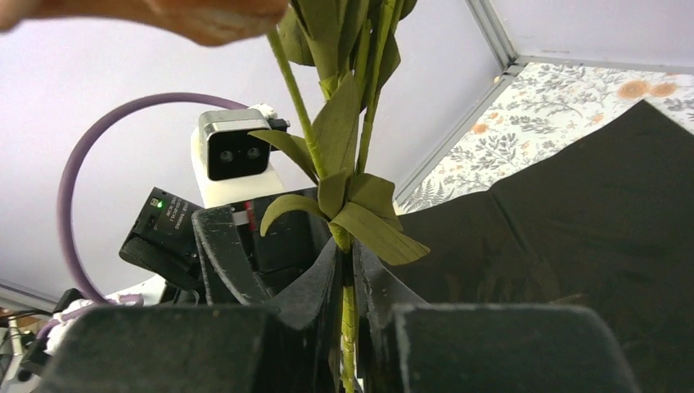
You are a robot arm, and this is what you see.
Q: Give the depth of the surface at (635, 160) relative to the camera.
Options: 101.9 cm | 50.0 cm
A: 50.0 cm
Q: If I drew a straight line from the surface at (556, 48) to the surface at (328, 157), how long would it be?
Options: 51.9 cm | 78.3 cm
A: 78.3 cm
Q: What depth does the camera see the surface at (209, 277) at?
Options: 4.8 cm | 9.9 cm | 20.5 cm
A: 20.5 cm
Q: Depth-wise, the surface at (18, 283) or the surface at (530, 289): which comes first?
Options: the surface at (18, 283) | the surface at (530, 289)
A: the surface at (530, 289)
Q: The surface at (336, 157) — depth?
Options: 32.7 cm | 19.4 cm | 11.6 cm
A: 11.6 cm
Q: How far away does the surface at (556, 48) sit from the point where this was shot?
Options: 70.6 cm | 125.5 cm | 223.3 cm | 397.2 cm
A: 70.6 cm
